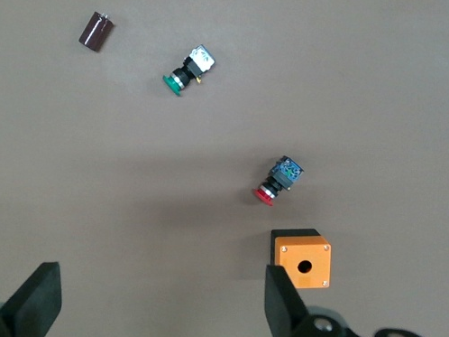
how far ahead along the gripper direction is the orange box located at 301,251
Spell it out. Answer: Fourteen inches.
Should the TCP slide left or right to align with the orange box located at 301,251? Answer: Right.
